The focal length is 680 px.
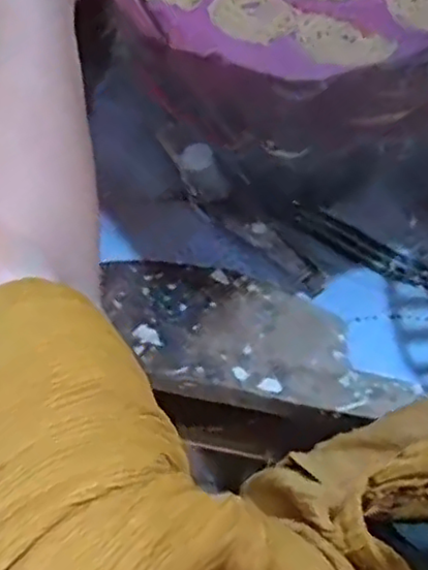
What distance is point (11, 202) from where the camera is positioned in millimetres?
304

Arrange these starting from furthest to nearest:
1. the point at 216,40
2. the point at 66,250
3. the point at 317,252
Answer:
the point at 317,252, the point at 216,40, the point at 66,250

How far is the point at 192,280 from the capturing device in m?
0.796

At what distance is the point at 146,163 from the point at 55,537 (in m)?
0.655

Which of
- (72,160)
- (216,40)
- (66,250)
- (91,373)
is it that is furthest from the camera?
(216,40)

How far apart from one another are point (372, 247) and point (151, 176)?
0.276 metres

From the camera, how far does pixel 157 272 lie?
0.797 metres

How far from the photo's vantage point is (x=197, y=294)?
78.5cm

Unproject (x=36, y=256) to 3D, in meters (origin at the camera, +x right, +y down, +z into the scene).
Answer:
(-0.077, -0.013, 0.294)

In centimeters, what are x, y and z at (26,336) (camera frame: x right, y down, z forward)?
(-7.0, 1.9, 25.6)

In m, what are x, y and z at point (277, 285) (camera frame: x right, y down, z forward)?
(0.072, -0.001, 0.783)

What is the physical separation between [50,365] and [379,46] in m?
0.376

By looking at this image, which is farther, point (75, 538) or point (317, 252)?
point (317, 252)

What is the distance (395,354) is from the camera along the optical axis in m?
0.732

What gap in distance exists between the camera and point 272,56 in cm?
50.0

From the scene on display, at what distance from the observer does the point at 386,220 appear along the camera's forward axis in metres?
0.825

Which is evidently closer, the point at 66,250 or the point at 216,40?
the point at 66,250

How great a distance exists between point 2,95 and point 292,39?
25.7 cm

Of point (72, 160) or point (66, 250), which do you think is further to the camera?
point (72, 160)

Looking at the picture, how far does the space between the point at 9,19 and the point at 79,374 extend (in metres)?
0.214

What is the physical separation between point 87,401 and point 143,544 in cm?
5.9

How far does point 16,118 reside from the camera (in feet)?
1.107

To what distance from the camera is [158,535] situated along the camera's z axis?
196mm
